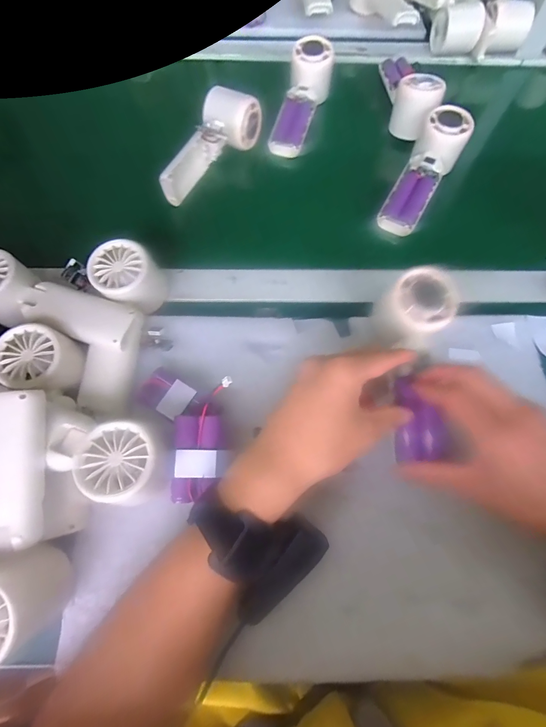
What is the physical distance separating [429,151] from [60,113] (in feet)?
1.747

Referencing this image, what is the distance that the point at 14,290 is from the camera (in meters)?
0.297

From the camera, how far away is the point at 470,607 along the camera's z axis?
0.786 ft

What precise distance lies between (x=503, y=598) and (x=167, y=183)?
1.593 ft

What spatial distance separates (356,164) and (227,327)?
0.392m

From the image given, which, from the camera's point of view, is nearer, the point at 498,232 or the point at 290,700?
the point at 290,700

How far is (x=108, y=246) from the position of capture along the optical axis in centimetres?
30.2

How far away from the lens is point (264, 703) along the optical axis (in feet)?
1.016

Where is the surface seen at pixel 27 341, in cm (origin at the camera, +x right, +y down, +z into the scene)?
(-19.7, -1.7, 26.6)

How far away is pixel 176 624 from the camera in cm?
19.2

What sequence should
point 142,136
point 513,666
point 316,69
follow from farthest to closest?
point 142,136 > point 316,69 > point 513,666

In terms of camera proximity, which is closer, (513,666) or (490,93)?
(513,666)

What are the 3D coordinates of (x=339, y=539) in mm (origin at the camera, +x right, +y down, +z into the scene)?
(53, 140, 264)

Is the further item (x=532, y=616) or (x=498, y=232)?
(x=498, y=232)

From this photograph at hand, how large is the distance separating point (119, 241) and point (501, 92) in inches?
26.86

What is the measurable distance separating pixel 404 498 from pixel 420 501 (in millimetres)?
11

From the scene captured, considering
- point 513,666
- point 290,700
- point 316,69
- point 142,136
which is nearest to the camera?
point 513,666

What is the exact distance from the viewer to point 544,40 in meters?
0.496

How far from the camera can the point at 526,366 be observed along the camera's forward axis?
313mm

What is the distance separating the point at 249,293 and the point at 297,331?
2.83 inches

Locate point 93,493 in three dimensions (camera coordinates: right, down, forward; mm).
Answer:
(-115, 84, 213)

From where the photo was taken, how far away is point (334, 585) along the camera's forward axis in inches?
9.87

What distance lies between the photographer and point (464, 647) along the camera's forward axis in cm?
23.3
